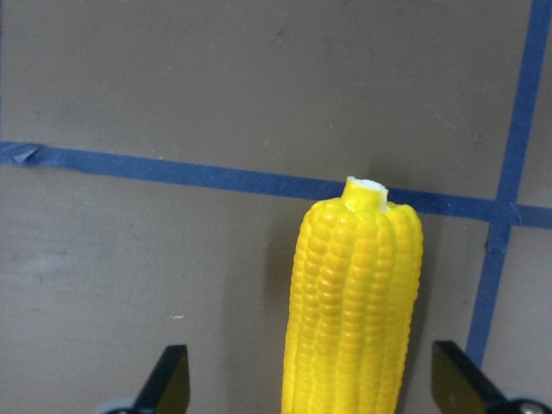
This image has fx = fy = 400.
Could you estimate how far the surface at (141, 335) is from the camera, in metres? Around 0.191 metres.
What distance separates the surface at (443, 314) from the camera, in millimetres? Roughly 193 millimetres.
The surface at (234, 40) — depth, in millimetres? Depth: 173 millimetres.
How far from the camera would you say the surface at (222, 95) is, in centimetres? The camera is 17.6 centimetres from the surface at (222, 95).
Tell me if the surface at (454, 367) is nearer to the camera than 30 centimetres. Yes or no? yes
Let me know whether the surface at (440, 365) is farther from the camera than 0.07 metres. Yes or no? yes
